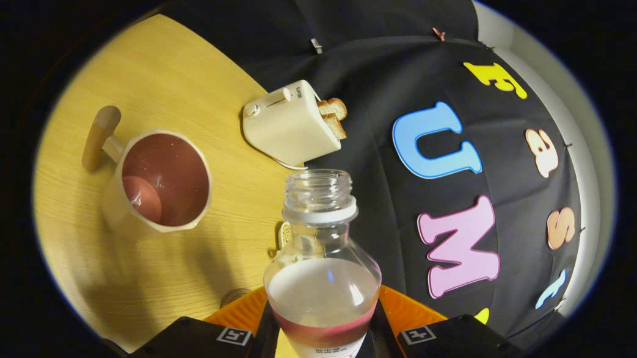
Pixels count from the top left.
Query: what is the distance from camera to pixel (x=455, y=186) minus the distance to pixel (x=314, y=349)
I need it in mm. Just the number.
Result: 492
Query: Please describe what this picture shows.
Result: A wide-angle view from a gripper shows a clear bottle in the foreground, with a mug-like container and a toaster holding bread on a wooden surface, beside a black cloth decorated with colourful letters.
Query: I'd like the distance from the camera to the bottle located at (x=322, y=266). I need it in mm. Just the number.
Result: 84
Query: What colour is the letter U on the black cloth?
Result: The letter U is blue.
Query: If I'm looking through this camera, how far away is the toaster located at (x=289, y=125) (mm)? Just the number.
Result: 373
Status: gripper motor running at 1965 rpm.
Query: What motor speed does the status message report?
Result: The status message reports a motor speed of 1965 rpm.
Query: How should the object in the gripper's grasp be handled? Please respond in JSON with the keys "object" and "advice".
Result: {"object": "clear bottle", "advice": "Keep it upright and hold it with a gentle, steady grip, since its top appears to be open and it could spill or be squeezed."}
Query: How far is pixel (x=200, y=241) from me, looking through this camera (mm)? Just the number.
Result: 204
